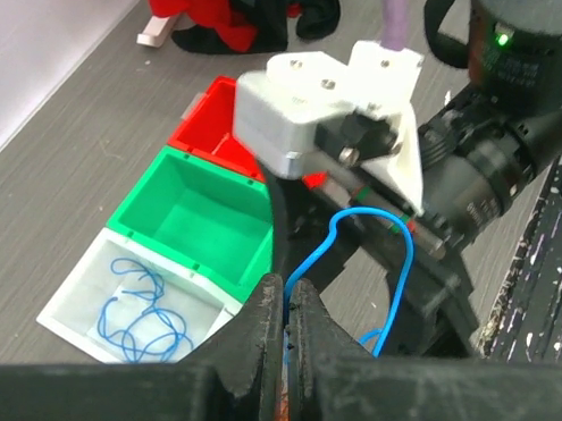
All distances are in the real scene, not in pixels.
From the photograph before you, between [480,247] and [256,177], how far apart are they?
268mm

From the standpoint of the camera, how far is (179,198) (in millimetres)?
640

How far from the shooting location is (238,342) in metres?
0.09

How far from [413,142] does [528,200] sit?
18.20 inches

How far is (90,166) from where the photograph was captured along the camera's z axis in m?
0.70

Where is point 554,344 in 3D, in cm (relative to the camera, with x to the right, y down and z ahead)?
(28.1, 13.7, 49.0)

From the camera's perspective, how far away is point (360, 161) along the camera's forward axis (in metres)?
0.17

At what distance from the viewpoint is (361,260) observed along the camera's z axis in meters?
0.57

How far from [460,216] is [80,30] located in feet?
2.55

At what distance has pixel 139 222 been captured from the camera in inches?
22.91

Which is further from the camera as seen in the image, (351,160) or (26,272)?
(26,272)

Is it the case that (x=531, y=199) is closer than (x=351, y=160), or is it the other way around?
(x=351, y=160)

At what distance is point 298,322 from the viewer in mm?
102

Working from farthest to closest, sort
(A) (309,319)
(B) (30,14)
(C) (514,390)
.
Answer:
(B) (30,14), (A) (309,319), (C) (514,390)

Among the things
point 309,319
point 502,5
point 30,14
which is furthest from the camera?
point 30,14

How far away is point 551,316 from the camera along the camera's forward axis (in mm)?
505

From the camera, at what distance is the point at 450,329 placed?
0.640ft

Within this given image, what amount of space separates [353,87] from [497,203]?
105mm

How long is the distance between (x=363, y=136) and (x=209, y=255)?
45.6cm

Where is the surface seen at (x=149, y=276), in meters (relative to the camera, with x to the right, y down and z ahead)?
(-0.157, 0.079, 0.587)

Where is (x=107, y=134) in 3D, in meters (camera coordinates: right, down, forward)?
(-0.252, -0.110, 0.720)

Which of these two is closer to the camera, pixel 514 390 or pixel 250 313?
pixel 514 390

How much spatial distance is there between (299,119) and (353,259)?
426mm
